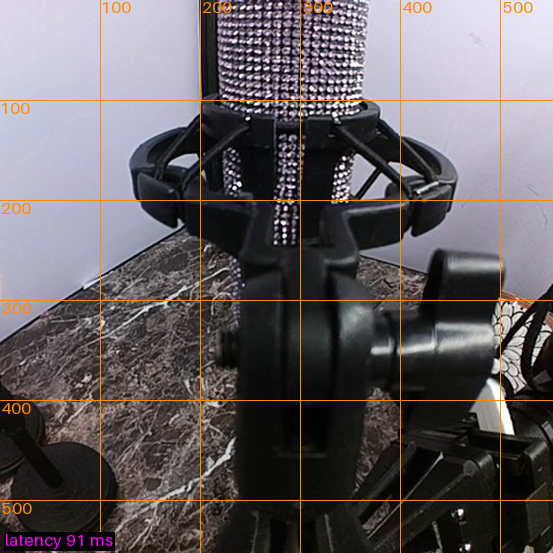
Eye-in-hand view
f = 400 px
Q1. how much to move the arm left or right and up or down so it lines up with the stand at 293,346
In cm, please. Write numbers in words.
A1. Left by zero centimetres, up by six centimetres

